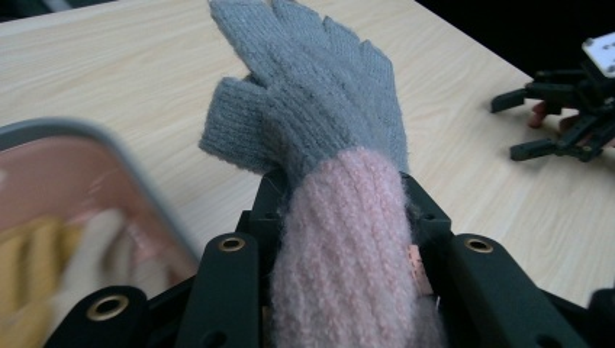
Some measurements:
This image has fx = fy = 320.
Q: From this vantage point, how far off is the pink cuff at pixel column 341, row 239?
Options: 45 mm | 19 mm | 29 mm | 71 mm
A: 71 mm
Q: From this vantage point, how far off is the surface at column 473, row 84?
Options: 249 mm | 457 mm
A: 457 mm
Q: From this vantage point, how far off is the tray at pixel column 109, row 137?
Options: 265 mm | 168 mm
A: 168 mm
Q: From this vantage point, how far off is the surface at column 163, row 100?
Options: 597 mm | 1167 mm | 305 mm | 2282 mm
A: 305 mm
